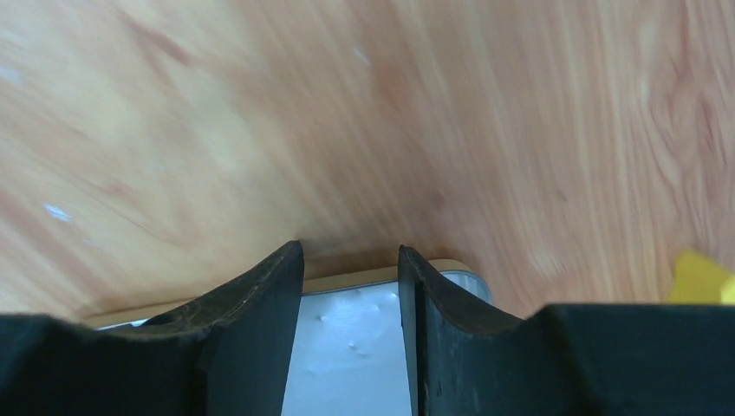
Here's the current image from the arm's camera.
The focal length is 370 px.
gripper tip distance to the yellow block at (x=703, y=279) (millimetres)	179
